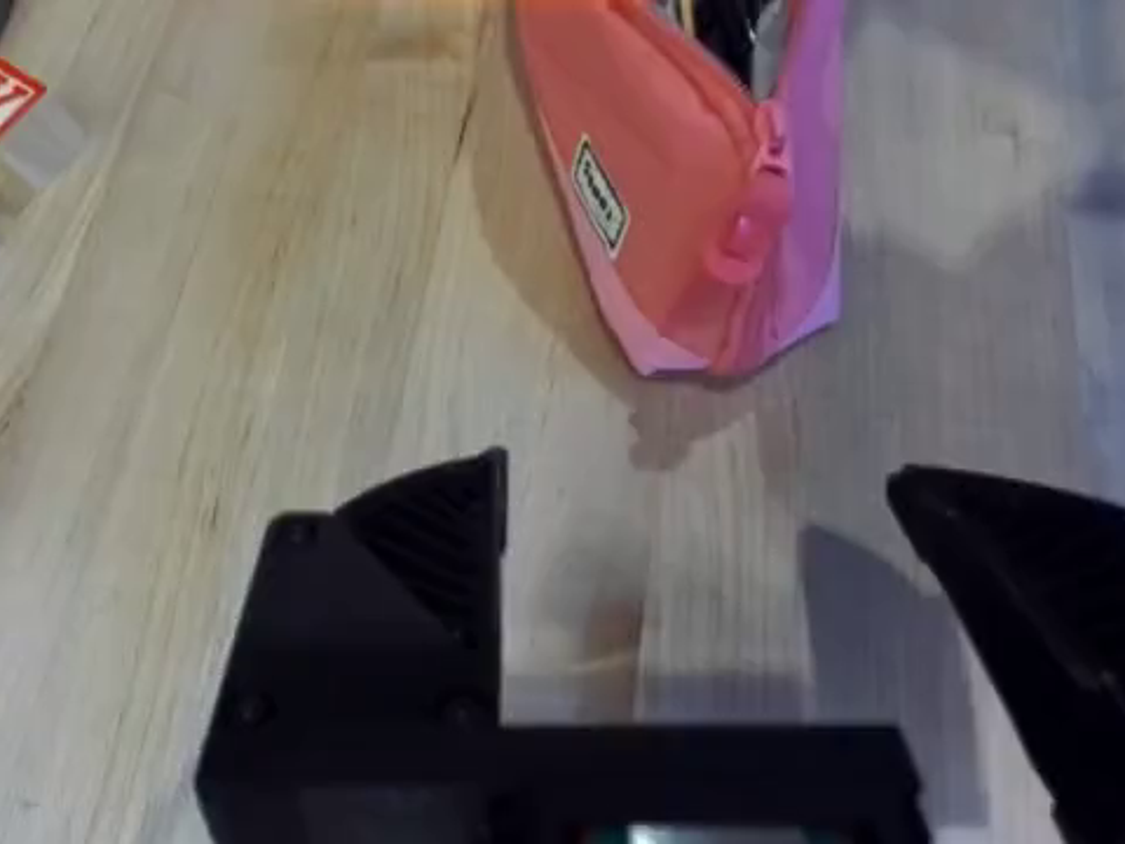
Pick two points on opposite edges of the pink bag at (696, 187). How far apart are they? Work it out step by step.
Actual size ~ 9.2 cm
Edges: (563, 187), (837, 187)
Size in the image = 837 - 563 = 274 px
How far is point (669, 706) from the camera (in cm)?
25.8
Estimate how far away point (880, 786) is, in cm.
9.7
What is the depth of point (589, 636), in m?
0.266
